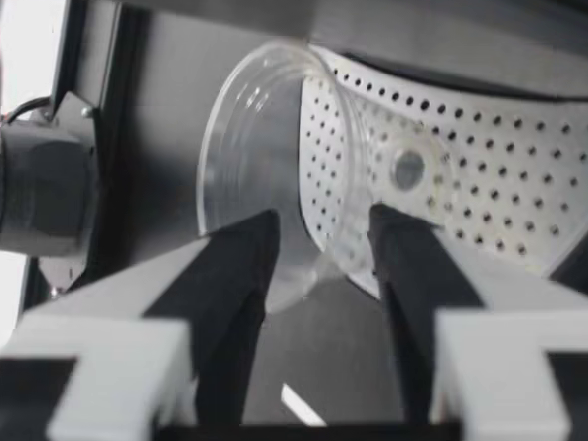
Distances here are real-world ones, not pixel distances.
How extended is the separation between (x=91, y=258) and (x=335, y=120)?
0.371m

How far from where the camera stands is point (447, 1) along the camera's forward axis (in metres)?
0.096

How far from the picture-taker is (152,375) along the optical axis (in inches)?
2.37

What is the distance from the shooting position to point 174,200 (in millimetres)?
489

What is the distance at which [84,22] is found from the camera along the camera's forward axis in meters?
0.683

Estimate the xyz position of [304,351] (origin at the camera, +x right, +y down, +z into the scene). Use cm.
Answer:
(0.6, 7.1, 34.5)

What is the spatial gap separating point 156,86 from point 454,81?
1.135 ft

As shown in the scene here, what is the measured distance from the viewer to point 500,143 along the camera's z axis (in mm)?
223

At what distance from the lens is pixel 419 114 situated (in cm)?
25.4

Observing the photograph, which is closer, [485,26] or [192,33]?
[485,26]

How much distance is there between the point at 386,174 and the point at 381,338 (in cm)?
8.1

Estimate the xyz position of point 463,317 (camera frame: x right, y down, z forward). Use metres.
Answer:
(0.018, 0.010, 0.066)

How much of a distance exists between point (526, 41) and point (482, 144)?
4.51 inches

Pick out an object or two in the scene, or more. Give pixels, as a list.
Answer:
- cup [273,128]

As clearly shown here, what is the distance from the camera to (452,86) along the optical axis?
9.53 inches

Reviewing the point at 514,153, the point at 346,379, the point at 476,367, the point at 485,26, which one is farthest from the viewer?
the point at 346,379

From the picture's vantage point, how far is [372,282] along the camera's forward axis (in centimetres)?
27.6

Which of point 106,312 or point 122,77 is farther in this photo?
point 122,77
